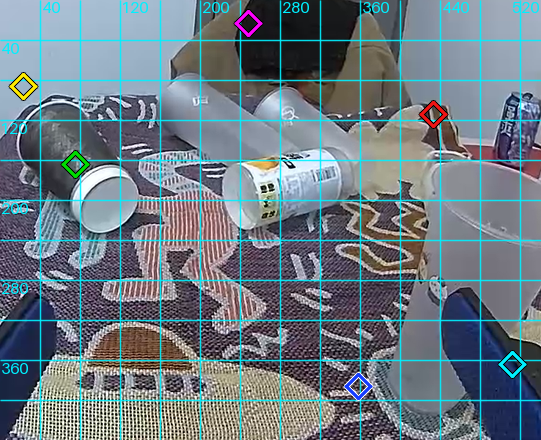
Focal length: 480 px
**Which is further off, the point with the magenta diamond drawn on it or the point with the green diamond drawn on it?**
the point with the magenta diamond drawn on it

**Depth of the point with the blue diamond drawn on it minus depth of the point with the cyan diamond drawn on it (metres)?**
approximately 0.228m

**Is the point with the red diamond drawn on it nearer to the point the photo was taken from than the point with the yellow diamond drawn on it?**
yep

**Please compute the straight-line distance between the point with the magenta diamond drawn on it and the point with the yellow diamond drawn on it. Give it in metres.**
approximately 1.104m

